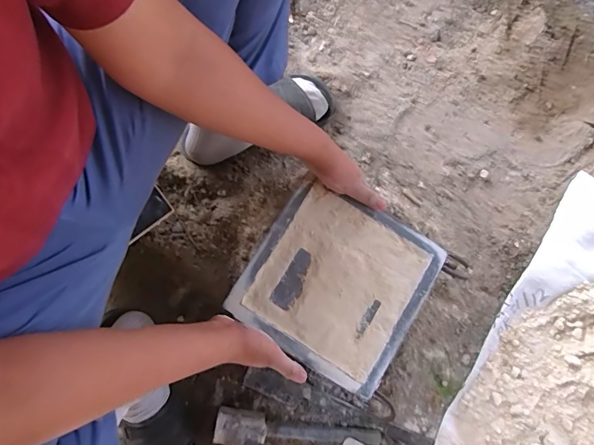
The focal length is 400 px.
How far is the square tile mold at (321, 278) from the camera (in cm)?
57.7
